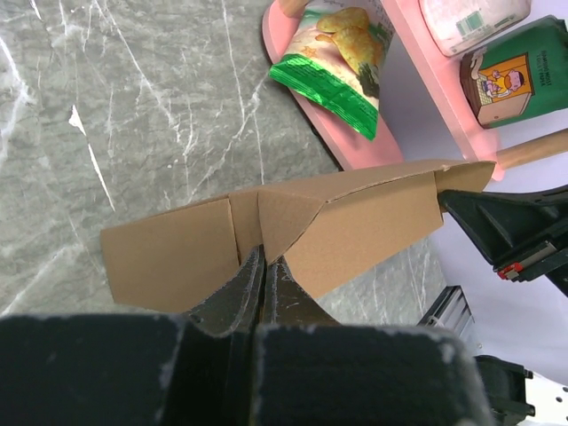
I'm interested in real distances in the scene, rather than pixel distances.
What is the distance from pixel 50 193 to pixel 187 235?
162 mm

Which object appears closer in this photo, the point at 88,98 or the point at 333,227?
the point at 333,227

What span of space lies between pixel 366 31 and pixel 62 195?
431mm

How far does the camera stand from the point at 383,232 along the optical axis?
24.5 centimetres

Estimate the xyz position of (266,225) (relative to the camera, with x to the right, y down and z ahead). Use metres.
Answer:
(-0.007, 0.004, 0.142)

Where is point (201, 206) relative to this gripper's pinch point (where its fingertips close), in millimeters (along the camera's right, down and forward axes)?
(-36, -22, 30)

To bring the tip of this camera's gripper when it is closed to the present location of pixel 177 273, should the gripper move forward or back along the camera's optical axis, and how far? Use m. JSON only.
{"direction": "forward", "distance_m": 0.058}

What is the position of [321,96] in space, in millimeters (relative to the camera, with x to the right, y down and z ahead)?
(54, -165, 480)

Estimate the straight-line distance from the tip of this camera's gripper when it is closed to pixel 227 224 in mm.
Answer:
30

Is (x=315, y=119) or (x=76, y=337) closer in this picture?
(x=76, y=337)

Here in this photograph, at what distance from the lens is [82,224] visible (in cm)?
28.8

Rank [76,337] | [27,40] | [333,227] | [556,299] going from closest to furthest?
[76,337], [333,227], [27,40], [556,299]

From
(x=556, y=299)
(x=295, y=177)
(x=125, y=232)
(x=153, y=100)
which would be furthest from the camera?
(x=556, y=299)

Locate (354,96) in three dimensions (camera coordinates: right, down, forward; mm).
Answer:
(99, -165, 480)

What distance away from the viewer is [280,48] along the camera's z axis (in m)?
0.489

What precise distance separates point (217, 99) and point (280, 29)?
16.8 centimetres

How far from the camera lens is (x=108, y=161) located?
12.40 inches

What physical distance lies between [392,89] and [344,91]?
0.322m

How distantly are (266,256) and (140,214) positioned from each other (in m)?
0.230

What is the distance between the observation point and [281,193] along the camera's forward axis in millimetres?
140

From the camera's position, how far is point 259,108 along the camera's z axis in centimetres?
47.1

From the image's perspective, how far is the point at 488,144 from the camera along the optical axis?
1.610ft

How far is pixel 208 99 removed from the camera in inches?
16.27

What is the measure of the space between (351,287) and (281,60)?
330 millimetres

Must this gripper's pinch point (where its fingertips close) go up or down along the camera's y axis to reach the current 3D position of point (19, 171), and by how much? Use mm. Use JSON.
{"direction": "up", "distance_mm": 51}

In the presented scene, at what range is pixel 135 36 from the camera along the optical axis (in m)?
0.366

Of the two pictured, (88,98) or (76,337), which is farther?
(88,98)
